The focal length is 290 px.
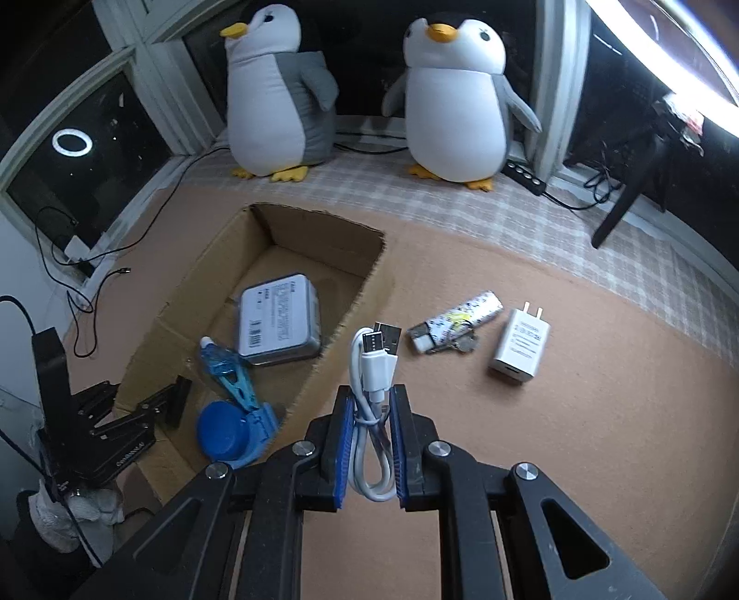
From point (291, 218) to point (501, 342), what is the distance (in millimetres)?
212

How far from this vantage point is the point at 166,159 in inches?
19.21

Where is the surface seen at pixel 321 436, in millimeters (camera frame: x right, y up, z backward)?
(-16, -37, -86)

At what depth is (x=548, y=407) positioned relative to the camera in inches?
7.39

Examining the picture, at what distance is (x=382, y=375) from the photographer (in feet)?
0.366

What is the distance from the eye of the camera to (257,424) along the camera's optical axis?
0.664ft

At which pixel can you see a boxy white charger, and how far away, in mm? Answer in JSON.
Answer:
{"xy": [520, 349], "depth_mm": 190}

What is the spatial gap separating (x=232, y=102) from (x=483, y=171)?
0.355 metres

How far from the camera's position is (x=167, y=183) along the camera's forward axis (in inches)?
18.73

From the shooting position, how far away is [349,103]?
371 mm

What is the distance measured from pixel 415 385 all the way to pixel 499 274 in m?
0.130

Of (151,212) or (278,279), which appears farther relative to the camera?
(151,212)

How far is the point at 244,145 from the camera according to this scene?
0.325 meters

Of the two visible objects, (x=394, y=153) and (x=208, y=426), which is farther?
(x=394, y=153)

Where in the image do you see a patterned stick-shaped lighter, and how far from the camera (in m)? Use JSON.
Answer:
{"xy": [455, 323], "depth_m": 0.221}

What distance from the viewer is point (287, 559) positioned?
0.039 m

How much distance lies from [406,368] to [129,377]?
25.9 centimetres

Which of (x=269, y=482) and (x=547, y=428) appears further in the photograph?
(x=547, y=428)

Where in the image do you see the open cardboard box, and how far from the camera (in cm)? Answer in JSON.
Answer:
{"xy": [356, 314], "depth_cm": 18.3}

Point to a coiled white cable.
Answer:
[372, 393]

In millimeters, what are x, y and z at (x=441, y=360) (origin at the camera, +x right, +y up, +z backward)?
(56, -32, -221)
